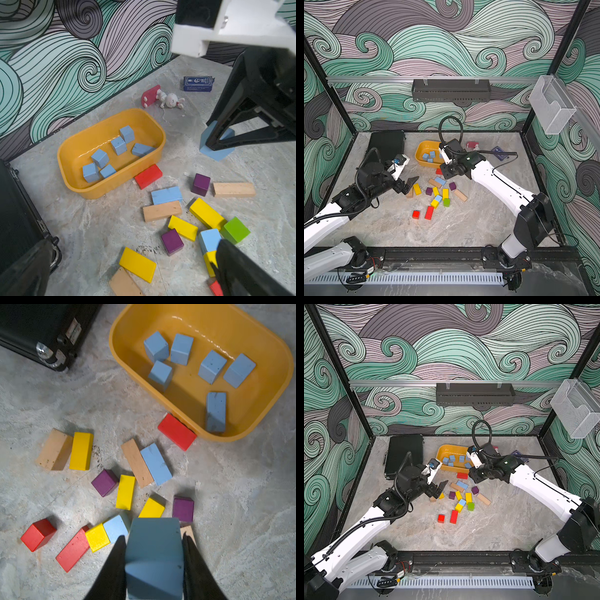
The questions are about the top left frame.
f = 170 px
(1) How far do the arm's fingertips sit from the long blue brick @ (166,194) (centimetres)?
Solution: It's 26.8 cm.
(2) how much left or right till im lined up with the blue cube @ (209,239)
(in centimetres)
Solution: It's 12.7 cm right.
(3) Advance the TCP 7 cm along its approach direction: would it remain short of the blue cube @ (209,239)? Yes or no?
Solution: yes
